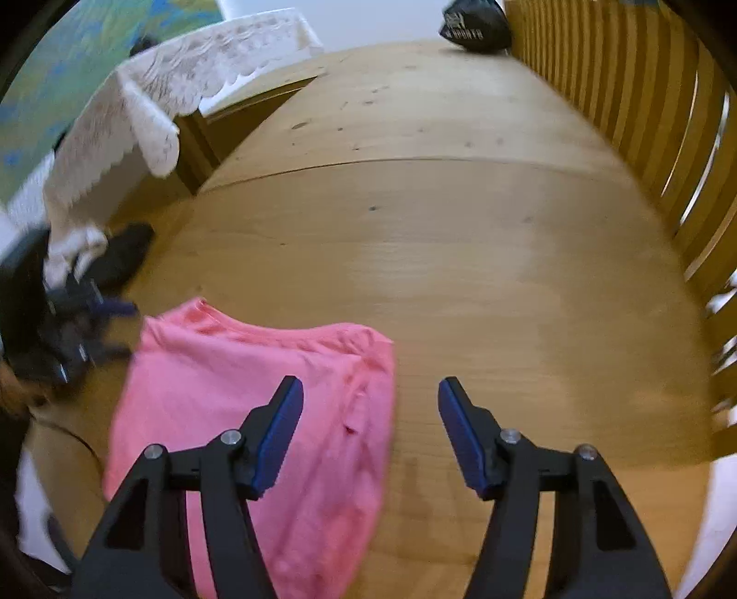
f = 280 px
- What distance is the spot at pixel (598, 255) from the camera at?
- 18.4 cm.
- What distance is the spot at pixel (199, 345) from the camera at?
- 20.6 cm.
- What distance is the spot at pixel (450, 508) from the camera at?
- 12.6 cm.
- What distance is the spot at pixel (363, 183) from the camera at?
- 28.9 cm.
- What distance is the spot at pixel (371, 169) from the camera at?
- 30.1 cm.
